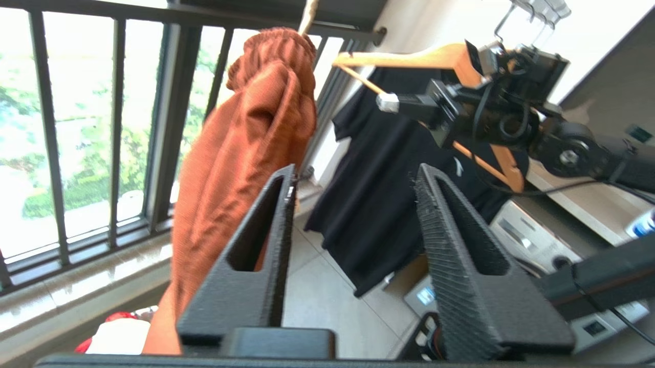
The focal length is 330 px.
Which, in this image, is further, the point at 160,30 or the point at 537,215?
the point at 537,215

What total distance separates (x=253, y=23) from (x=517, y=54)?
0.686 meters

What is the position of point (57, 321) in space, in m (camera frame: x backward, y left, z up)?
(-0.967, 0.792, -0.384)

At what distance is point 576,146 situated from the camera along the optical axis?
371 millimetres

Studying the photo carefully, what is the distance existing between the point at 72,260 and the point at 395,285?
4.732ft

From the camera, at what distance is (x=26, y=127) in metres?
0.714

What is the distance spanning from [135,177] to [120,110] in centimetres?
30.8

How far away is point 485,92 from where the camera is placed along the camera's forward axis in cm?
36.9

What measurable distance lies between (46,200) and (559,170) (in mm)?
1118

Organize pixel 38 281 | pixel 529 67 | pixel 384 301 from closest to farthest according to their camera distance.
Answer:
pixel 529 67, pixel 38 281, pixel 384 301

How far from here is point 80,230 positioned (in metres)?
1.010

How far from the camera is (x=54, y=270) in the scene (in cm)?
94.3

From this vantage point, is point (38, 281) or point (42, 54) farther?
point (38, 281)

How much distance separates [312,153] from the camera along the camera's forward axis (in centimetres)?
169.8

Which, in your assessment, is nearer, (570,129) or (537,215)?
(570,129)

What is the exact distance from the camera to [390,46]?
4.420 feet

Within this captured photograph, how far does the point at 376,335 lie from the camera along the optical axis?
1543 millimetres

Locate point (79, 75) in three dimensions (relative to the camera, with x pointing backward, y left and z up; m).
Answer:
(-0.713, 0.539, 0.250)

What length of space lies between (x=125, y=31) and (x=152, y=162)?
1.415 feet

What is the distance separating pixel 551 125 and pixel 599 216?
997 mm

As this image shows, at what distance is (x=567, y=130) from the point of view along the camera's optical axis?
0.377 m

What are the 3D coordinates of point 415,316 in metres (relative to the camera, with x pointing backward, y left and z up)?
(-1.704, -0.455, -0.648)

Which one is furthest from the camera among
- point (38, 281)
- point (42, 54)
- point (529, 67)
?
point (38, 281)
